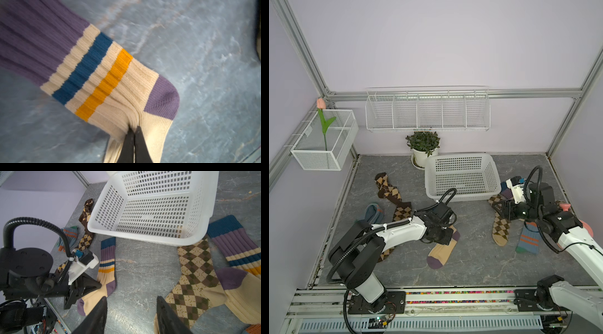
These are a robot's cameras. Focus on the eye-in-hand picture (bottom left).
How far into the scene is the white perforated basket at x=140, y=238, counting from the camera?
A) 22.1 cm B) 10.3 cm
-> A) 22.1 cm
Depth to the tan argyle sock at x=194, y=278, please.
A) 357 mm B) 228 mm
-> B) 228 mm
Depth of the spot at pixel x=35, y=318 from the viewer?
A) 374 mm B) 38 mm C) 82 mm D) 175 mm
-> A) 374 mm
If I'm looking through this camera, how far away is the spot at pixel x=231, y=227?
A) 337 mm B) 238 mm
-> B) 238 mm
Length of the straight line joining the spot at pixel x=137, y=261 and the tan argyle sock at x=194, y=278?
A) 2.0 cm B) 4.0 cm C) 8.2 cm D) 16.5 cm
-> D) 16.5 cm
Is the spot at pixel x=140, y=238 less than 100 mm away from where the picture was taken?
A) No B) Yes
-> A) No
